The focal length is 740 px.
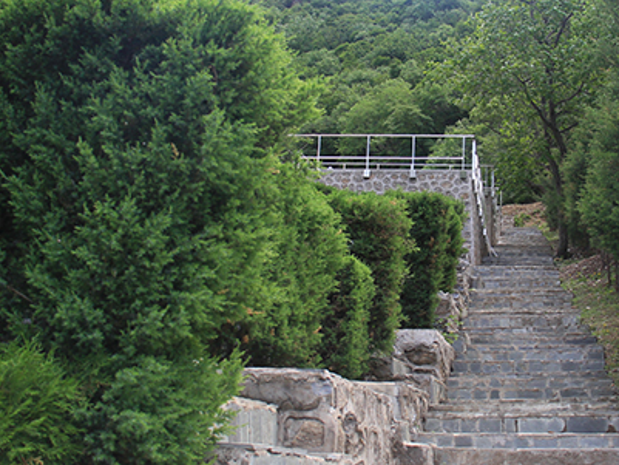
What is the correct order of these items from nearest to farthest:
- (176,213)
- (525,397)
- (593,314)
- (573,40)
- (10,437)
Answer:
(10,437) < (176,213) < (525,397) < (593,314) < (573,40)

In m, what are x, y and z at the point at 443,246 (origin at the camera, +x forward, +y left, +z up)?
(10.37, -1.92, -0.20)

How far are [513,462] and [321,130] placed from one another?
97.5 ft

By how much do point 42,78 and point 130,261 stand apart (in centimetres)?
103

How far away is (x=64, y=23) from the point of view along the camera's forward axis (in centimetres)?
343

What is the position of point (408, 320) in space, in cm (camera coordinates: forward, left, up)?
(988, -134, -119)

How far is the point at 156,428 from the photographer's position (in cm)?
289

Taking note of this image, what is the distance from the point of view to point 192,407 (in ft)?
9.80

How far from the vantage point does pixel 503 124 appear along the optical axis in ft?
64.5

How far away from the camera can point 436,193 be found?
10754 millimetres

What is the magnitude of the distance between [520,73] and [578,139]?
10.1 ft

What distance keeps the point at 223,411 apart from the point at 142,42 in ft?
5.49

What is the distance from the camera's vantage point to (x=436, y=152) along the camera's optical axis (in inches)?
1099

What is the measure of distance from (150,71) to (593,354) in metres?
8.45

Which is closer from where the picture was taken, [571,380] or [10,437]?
[10,437]

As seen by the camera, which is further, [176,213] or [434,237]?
[434,237]

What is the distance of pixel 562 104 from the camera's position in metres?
18.1

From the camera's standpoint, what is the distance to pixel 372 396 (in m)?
5.92

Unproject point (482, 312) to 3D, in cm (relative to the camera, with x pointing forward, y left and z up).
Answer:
(1253, -300, -140)

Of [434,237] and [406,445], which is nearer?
[406,445]

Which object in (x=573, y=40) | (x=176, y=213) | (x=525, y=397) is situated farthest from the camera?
(x=573, y=40)

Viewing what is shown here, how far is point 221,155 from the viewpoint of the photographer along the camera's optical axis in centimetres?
318

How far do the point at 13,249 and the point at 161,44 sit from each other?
1087mm
